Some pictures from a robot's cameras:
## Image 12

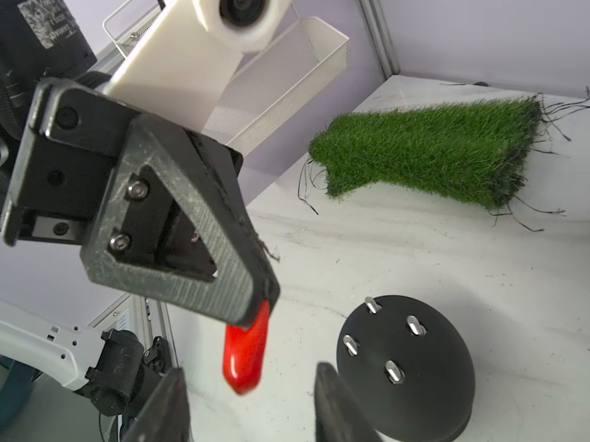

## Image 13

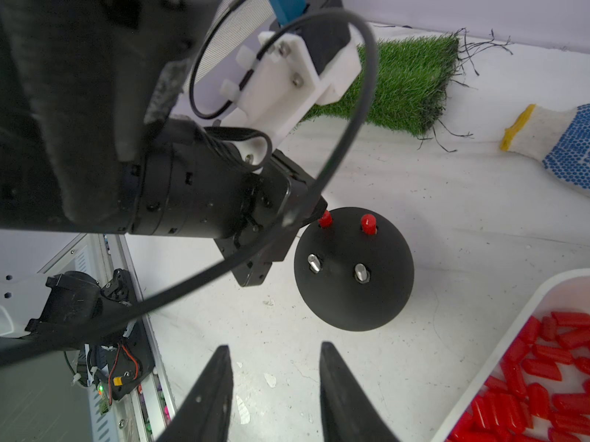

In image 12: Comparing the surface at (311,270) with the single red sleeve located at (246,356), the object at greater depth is the surface at (311,270).
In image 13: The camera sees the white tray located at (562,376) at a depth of 23.7 centimeters.
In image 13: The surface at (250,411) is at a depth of 29.4 centimeters.
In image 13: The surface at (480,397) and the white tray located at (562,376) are 6.7 centimeters apart.
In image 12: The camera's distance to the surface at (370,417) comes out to 31.2 centimeters.
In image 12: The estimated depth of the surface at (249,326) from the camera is 9.2 centimeters.
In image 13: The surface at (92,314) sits 32.0 centimeters from the camera.
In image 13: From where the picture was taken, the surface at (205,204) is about 12.1 centimeters away.
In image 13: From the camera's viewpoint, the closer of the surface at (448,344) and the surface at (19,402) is the surface at (448,344).
